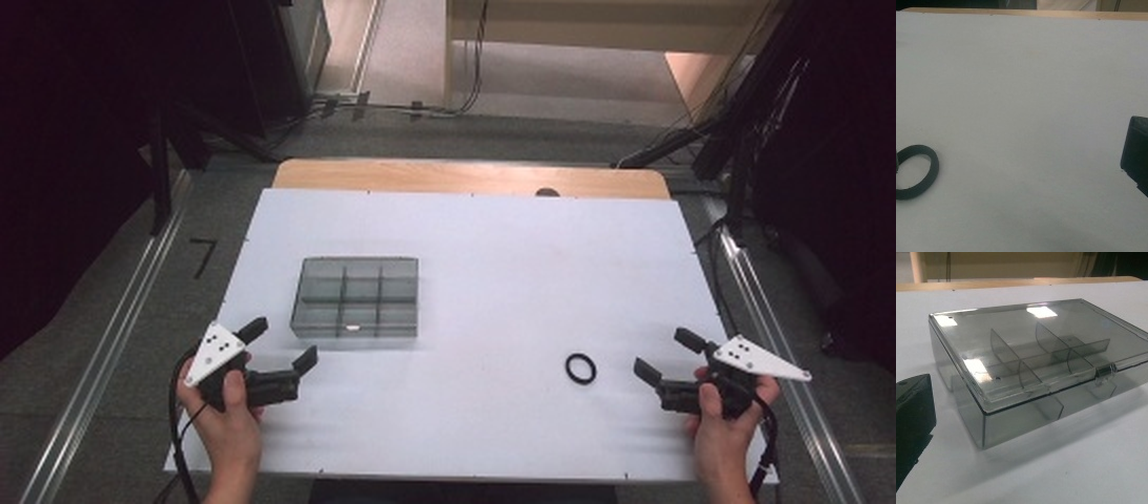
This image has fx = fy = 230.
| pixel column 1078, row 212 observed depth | 5 inches |
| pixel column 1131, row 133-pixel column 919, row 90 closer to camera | pixel column 1131, row 133 |
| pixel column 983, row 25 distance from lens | 16 inches |
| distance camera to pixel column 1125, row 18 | 15 inches |
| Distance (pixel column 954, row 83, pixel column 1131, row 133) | 9 inches |
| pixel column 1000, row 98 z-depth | 9 inches |
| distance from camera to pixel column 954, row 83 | 10 inches |
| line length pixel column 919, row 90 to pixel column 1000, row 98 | 4 inches |
